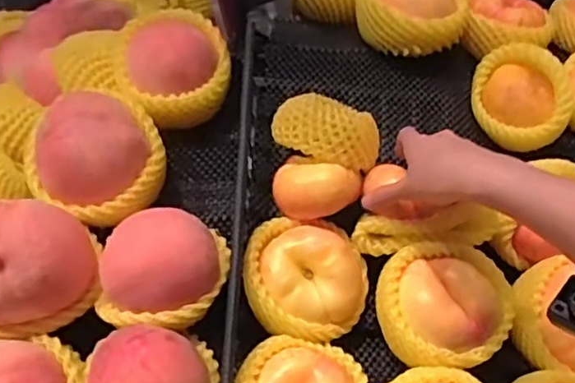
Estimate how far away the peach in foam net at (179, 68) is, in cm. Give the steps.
Edge pixels: (172, 9), (172, 129)
Actual size ≈ 10.8 cm
Apparent size = 129 - 9 = 120 px
Focal length ≈ 590 px
Distance = focal length × actual size / apparent size = 590 × 10.8 / 120 = 53.1 cm
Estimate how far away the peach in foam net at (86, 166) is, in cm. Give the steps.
Edge pixels: (23, 158), (166, 158)
Actual size ≈ 11.7 cm
Apparent size = 166 - 23 = 143 px
Distance = focal length × actual size / apparent size = 590 × 11.7 / 143 = 48.3 cm
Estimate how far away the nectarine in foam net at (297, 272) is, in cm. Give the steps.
Edge pixels: (243, 279), (368, 279)
Actual size ≈ 10.3 cm
Apparent size = 368 - 243 = 125 px
Distance = focal length × actual size / apparent size = 590 × 10.3 / 125 = 48.6 cm
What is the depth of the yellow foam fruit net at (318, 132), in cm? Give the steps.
Edge pixels: (276, 111), (379, 150)
Actual size ≈ 9.0 cm
Apparent size = √((379 - 276)² + (150 - 111)²) = 110 px
Distance = focal length × actual size / apparent size = 590 × 9.0 / 110 = 48.3 cm
